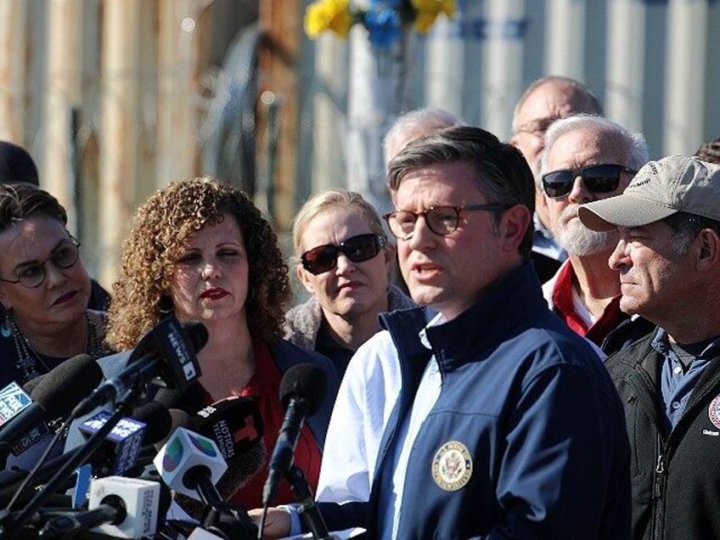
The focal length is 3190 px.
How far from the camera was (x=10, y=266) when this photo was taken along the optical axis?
11133 millimetres

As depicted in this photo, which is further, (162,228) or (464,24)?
(464,24)

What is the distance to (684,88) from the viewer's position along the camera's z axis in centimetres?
2420

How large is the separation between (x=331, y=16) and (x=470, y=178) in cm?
1139

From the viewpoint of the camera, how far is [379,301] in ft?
38.7

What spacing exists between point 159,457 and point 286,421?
407 millimetres

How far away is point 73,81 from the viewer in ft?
94.7

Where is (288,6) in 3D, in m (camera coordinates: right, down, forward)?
(-0.63, -2.33, 28.14)

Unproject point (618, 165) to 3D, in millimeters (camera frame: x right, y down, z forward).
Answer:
(887, -357, 10930)

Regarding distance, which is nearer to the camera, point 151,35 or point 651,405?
point 651,405

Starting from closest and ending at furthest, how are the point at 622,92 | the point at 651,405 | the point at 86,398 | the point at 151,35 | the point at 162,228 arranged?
the point at 86,398
the point at 651,405
the point at 162,228
the point at 622,92
the point at 151,35

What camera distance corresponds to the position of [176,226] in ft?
34.5

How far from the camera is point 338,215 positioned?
11.7 metres

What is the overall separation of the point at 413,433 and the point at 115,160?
2205cm

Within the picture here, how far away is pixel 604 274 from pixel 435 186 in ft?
11.4

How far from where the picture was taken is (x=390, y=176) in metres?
7.91

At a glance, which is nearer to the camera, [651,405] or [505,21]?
[651,405]

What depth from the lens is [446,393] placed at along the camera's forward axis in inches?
288

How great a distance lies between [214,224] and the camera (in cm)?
1060

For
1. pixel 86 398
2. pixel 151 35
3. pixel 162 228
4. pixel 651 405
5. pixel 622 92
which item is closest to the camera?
pixel 86 398

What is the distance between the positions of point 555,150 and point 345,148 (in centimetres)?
1212

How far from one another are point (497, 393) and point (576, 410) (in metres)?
0.23

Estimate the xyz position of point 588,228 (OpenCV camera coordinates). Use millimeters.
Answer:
(699, -126, 9734)
